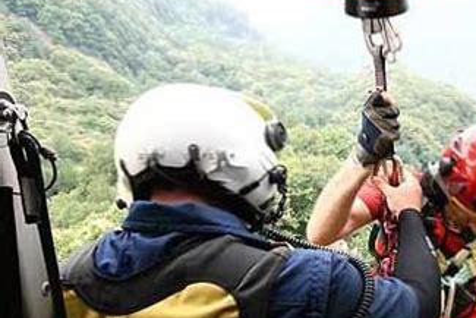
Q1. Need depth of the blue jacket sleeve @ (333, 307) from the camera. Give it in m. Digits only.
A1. 3.06

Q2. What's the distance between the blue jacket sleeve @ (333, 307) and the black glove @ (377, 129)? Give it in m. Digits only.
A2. 0.49

